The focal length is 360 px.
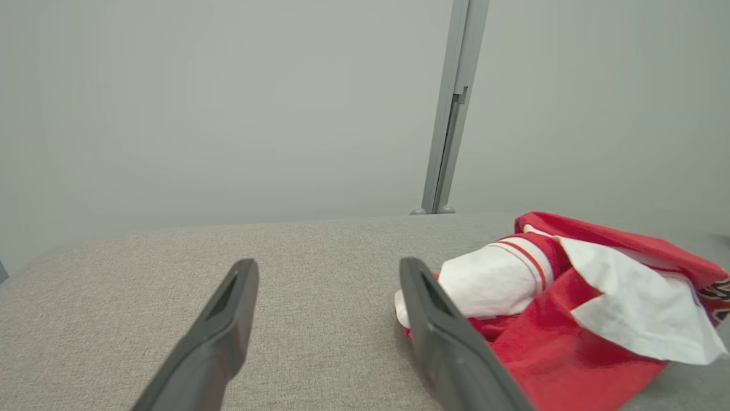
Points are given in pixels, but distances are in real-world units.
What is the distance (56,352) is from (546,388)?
36.5 centimetres

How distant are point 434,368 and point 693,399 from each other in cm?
30.4

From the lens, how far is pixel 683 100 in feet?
2.841

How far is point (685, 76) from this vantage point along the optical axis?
83.9 cm

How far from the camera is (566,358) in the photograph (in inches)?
9.14

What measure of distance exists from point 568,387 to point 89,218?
0.849 metres

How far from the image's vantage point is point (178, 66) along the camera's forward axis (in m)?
0.624

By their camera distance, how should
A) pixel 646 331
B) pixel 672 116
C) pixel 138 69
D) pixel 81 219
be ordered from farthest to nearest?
pixel 672 116 > pixel 81 219 > pixel 138 69 > pixel 646 331

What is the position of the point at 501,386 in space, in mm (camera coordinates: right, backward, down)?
(25, -64, 33)

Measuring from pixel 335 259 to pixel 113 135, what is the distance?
1.764 ft

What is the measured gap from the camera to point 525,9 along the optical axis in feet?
2.349

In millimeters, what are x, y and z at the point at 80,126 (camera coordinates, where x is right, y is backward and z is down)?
(-520, -622, -147)

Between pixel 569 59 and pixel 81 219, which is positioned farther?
pixel 569 59

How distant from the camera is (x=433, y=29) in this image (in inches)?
27.33

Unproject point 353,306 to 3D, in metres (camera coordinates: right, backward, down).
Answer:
(-0.011, -0.317, 0.092)

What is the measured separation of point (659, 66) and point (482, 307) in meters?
0.868

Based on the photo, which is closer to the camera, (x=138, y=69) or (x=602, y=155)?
(x=138, y=69)

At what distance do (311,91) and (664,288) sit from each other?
0.602m

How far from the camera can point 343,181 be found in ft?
2.549

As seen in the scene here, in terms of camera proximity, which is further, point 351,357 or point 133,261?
point 133,261

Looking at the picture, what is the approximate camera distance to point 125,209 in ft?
2.293

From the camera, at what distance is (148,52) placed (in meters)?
0.604

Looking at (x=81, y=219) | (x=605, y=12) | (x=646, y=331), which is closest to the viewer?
(x=646, y=331)
